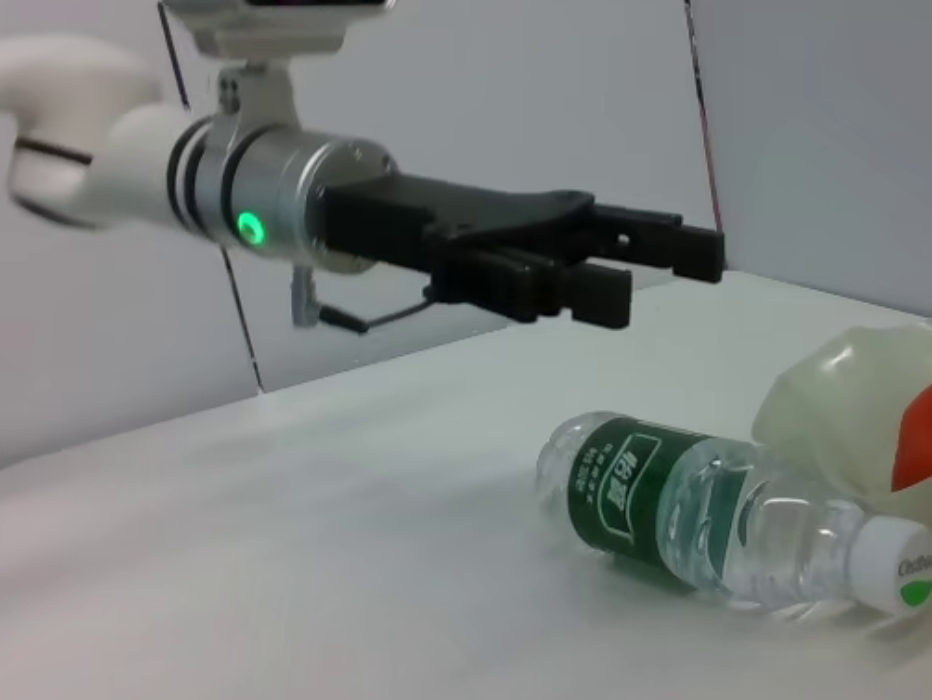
Operator: I'm curious how wide the bottle at (734, 517) is. Use cm. Answer in JSON.
Robot: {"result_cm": 6.0}
Operator: If I drew a straight line from the plate at (864, 385) to the bottle at (734, 517), how long would it be in cm? Answer in JSON.
Robot: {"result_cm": 15.2}
Operator: What's the distance to the plate at (864, 385) from the camera position in cm? Answer in JSON.
Robot: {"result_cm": 54.1}
